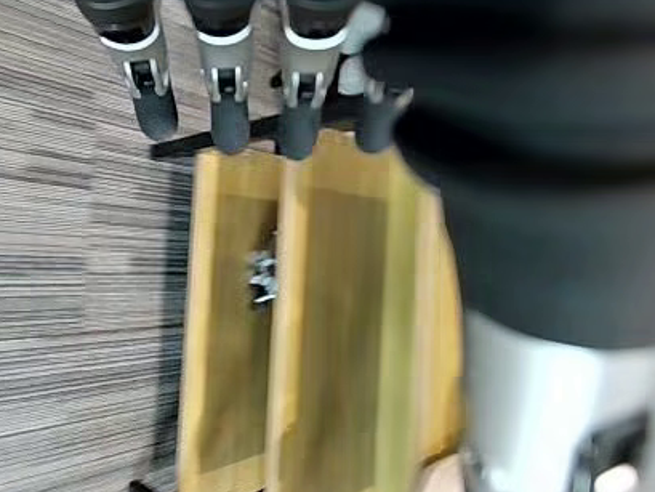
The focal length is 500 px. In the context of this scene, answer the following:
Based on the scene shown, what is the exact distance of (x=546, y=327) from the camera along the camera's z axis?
0.07 m

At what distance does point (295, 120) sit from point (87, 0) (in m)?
0.07

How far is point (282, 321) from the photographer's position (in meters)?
0.56

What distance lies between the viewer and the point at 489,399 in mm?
99

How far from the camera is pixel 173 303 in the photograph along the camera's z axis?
29.05 inches

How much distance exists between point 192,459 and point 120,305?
0.764 feet

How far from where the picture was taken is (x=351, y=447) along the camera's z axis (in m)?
0.64

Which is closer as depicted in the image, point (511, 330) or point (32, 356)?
point (511, 330)

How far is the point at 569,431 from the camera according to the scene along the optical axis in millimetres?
94

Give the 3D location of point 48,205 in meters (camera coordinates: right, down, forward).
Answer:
(-0.347, -0.050, 0.600)

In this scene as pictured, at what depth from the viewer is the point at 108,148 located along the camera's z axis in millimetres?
647

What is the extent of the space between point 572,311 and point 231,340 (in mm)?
683

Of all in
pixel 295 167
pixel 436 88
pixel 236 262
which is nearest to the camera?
pixel 436 88

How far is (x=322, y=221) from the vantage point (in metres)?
0.58

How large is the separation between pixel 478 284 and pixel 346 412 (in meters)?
0.60

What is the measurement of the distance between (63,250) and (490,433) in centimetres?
63.5

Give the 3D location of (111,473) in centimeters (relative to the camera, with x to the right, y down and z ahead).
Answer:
(-30.0, 31.4, 68.8)

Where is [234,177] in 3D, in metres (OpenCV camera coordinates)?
(-0.131, -0.098, 0.690)

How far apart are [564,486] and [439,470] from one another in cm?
35.3

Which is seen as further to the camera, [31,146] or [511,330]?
[31,146]

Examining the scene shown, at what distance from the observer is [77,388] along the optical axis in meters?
0.65

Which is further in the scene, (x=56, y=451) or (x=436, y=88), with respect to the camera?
(x=56, y=451)

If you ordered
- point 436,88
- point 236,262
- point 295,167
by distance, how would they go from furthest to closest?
point 236,262 > point 295,167 > point 436,88
